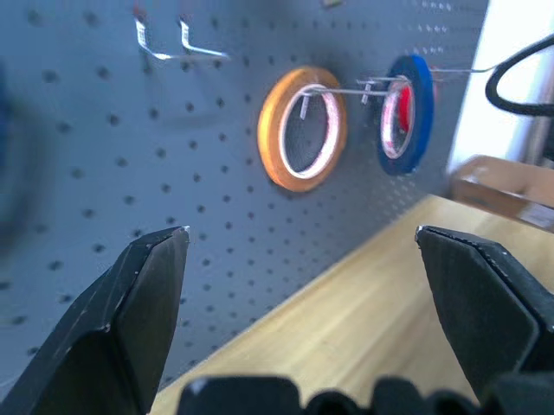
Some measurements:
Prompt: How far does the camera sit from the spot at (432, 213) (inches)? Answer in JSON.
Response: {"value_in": 22.1}

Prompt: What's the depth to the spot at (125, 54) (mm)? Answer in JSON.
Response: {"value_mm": 179}

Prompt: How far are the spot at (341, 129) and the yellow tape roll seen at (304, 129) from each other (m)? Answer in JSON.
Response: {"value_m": 0.045}

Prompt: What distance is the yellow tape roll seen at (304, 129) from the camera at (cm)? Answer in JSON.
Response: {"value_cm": 30.1}

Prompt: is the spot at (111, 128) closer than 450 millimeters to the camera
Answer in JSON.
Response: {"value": true}

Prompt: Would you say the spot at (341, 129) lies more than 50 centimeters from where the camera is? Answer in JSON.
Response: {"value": false}

